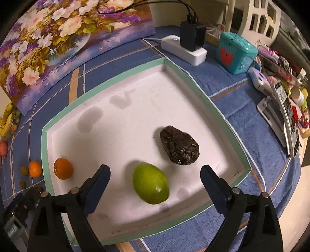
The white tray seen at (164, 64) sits 7.8 in from the camera.
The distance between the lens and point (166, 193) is 4.4 in.
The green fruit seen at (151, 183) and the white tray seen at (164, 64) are 8.0 in apart.
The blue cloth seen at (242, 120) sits 6.5 in from the camera.
